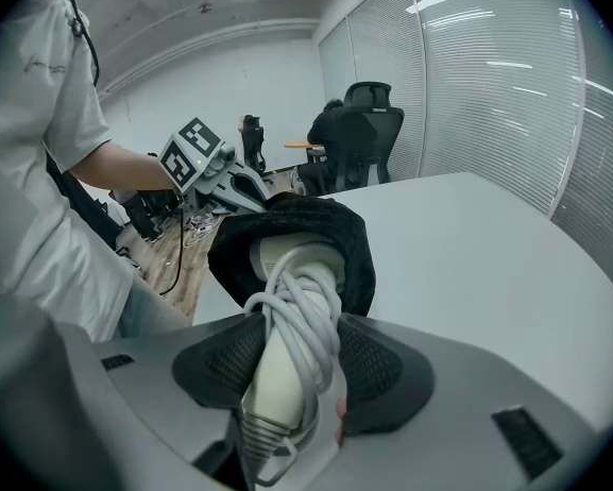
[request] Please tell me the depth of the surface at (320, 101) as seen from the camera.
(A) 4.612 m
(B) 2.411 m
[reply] B
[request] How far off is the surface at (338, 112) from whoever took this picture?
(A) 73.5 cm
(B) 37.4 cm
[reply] A
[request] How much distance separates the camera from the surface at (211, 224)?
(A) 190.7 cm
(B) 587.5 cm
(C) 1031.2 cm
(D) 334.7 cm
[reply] A
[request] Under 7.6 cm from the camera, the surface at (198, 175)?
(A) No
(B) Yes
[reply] A
